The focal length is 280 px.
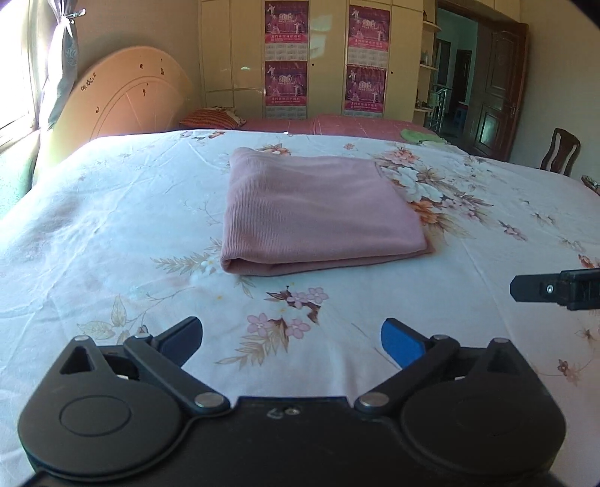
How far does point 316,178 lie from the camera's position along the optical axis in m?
0.372

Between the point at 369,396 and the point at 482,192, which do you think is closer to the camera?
the point at 369,396

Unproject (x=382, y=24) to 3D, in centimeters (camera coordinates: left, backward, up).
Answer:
(-79.4, -175.6, 206.1)

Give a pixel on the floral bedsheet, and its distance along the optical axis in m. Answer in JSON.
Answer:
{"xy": [113, 224], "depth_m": 0.332}

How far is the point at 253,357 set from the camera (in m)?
0.201

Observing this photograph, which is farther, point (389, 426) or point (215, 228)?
point (215, 228)

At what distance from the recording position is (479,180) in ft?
1.613

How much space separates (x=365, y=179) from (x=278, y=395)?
1.003 ft

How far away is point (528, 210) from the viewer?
0.406 meters

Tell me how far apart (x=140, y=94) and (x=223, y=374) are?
5.047 ft

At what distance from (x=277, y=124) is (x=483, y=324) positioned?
1.993 m

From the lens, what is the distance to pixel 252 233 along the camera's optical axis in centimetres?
26.6

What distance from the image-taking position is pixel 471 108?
2622mm

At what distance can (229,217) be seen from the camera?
0.915ft

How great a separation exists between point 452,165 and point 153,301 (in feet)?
2.073

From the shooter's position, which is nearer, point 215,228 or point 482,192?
point 215,228

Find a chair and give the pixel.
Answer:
[560,150]

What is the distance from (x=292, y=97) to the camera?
2.283 meters

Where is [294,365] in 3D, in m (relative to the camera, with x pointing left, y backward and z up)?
(-0.001, -0.196, -0.081)
